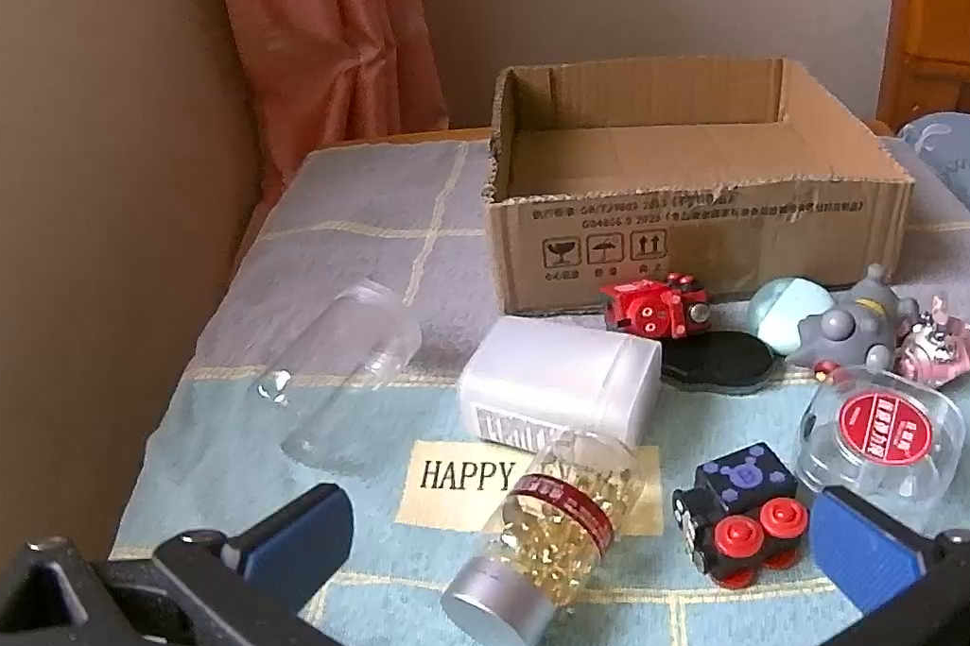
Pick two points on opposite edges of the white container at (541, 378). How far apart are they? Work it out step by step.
Physical span ≈ 8.8 cm
Edge pixels: (463, 372), (651, 405)
Span in pixels = √((651 - 463)² + (405 - 372)²) = 191 px
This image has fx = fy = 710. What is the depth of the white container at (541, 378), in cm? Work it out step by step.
Distance from the camera = focal length × physical span / span in pixels = 710 × 8.8 / 191 = 32.7 cm
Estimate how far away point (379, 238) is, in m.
0.486
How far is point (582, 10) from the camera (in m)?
1.028
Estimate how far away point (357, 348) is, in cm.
39.1
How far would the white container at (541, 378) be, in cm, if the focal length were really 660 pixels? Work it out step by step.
Distance from the camera = focal length × physical span / span in pixels = 660 × 8.8 / 191 = 30.4 cm
